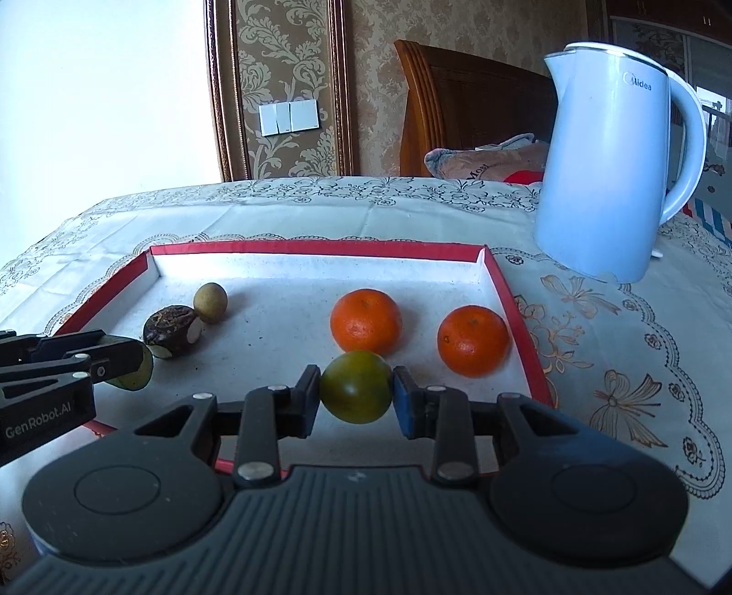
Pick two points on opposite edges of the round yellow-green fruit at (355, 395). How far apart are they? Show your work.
Physical span ≈ 2.8 cm
Endpoints: (355, 351), (355, 423)
Span in the image = 423 − 351 = 72 px
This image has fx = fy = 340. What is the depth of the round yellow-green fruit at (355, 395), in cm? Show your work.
Depth = focal length × physical span / span in the image = 340 × 2.8 / 72 = 13.2 cm
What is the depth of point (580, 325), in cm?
21.8
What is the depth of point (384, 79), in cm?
101.0
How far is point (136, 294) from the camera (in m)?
0.27
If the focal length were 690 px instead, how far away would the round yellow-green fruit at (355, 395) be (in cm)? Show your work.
Depth = focal length × physical span / span in the image = 690 × 2.8 / 72 = 26.8 cm
